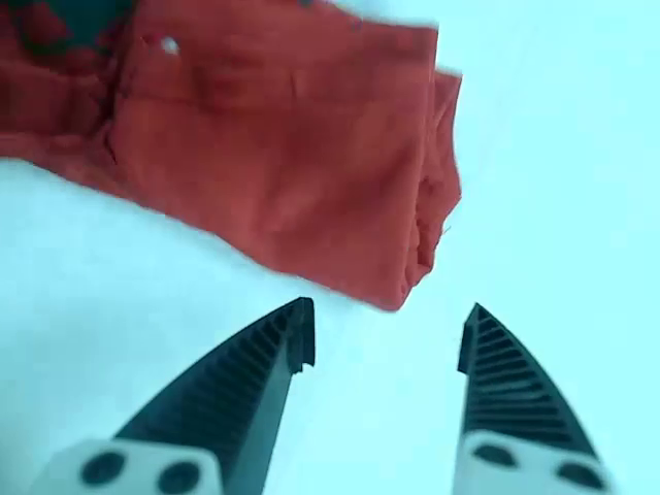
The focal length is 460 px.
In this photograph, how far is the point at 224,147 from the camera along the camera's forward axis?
16.7cm

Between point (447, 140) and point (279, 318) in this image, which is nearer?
point (279, 318)

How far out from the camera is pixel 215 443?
0.267ft

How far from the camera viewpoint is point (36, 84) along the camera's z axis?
16.3 cm

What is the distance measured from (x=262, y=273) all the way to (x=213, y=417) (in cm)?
12.0

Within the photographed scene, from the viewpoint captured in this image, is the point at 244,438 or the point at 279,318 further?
the point at 279,318

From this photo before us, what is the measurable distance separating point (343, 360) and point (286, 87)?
0.12 m

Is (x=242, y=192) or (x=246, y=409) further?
(x=242, y=192)

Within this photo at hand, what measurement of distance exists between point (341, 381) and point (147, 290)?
0.10m

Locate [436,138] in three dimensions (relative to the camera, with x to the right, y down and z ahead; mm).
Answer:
(39, -44, 189)

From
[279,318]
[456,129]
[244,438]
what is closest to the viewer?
[244,438]

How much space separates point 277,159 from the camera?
16.9 cm

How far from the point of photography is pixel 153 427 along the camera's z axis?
82 mm

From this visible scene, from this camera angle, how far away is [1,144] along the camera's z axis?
166mm

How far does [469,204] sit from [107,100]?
15.7 cm

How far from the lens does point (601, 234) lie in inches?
9.22

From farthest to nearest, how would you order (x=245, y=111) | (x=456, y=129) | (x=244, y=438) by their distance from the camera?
1. (x=456, y=129)
2. (x=245, y=111)
3. (x=244, y=438)

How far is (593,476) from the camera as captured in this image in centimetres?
7.3

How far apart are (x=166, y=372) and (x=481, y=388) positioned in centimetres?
15.4

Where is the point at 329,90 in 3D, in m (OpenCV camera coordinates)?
(-0.004, -0.056, 0.164)

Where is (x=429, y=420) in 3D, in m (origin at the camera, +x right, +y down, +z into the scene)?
(0.044, 0.086, 0.231)

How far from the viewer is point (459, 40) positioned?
8.15 inches

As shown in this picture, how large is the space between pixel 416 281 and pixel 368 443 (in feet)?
0.29
